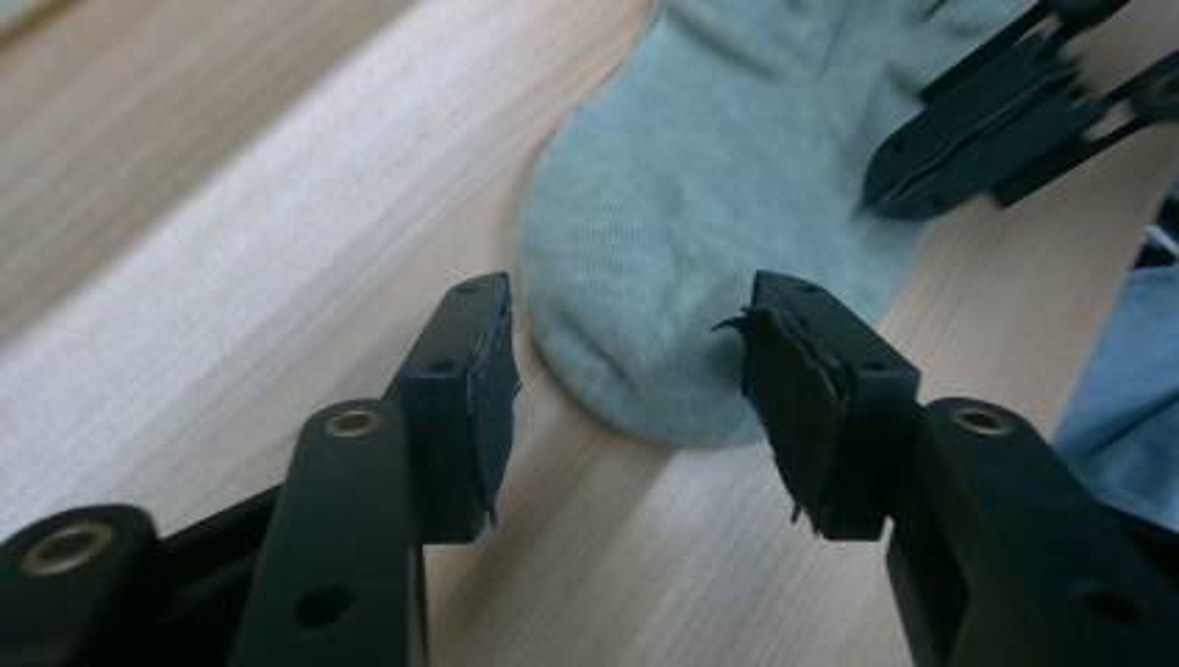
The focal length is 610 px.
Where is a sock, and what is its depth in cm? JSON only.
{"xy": [699, 182], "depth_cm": 13.2}
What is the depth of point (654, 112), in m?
0.135
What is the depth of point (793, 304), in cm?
9.1
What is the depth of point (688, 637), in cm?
11.5
